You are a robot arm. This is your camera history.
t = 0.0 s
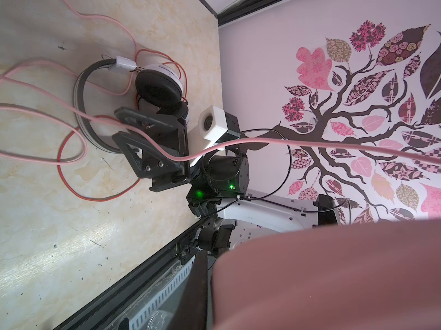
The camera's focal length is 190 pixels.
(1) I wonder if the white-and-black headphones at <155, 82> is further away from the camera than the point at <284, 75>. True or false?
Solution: False.
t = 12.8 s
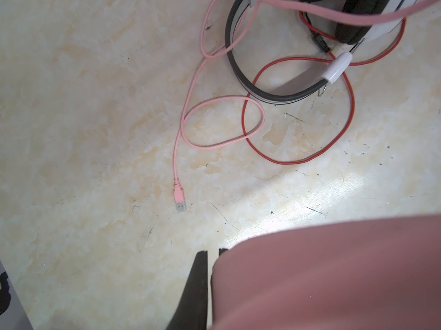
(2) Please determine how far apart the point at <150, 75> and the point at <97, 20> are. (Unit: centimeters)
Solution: 13.0
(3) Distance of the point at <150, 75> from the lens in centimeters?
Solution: 29.8
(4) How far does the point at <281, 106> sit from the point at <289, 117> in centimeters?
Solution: 2.1
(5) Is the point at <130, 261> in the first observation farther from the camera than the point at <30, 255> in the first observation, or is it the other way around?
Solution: point at <130, 261> in the first observation
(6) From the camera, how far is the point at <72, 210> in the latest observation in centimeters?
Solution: 32.2
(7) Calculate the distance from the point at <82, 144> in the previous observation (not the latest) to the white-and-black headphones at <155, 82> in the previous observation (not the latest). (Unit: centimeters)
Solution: 17.0
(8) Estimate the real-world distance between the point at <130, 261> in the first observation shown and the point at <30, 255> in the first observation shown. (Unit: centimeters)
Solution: 18.0
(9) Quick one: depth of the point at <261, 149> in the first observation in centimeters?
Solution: 81.2
